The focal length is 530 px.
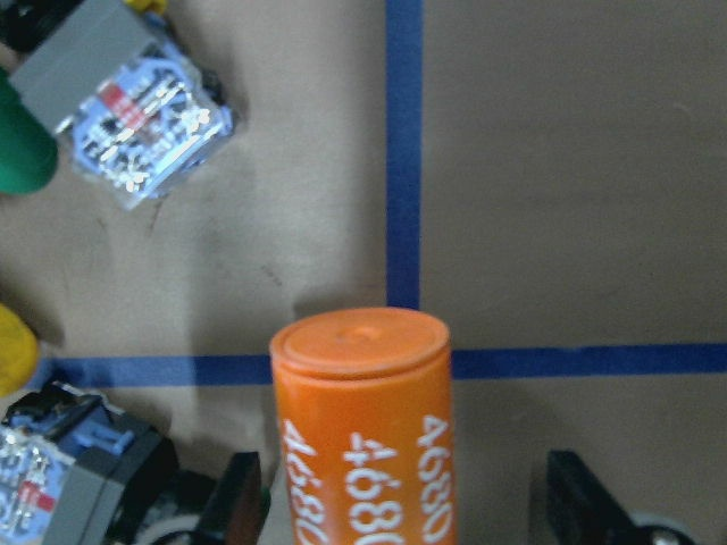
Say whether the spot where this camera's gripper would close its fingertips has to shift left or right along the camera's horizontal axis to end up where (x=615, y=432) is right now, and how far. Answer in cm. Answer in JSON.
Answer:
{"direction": "right", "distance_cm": 6.8}

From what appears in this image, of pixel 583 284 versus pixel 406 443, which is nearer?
pixel 406 443

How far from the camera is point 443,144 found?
0.148m

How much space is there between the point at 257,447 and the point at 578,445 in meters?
0.104

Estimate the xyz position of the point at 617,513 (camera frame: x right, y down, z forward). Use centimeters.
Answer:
(5.4, 5.3, 11.4)

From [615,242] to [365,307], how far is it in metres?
0.077

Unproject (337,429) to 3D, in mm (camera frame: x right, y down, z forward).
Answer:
(-7, 35, 117)

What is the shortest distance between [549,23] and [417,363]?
0.324 feet

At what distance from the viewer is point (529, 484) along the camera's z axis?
173 millimetres

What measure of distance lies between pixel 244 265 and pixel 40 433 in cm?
7.0

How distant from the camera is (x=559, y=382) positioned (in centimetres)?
16.5

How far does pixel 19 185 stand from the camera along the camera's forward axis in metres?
0.120

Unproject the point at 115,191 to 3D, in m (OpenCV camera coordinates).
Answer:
(-0.059, -0.019, 0.123)

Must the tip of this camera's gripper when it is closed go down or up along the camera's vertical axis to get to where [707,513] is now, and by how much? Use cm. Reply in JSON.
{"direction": "down", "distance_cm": 2.3}

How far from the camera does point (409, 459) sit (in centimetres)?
12.1

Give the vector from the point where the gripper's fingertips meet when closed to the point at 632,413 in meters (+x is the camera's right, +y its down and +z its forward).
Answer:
(0.073, -0.013, 0.008)

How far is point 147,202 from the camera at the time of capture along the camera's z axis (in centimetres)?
15.0

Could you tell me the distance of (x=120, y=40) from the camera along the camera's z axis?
0.372ft

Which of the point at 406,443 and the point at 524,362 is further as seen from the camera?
the point at 524,362

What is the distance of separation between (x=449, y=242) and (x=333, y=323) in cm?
4.2

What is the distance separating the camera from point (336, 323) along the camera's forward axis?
0.478 feet

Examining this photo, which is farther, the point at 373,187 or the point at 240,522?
the point at 373,187

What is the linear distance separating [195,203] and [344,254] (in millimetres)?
45

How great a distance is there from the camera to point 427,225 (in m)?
0.153

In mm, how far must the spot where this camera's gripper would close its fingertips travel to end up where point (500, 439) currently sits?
32
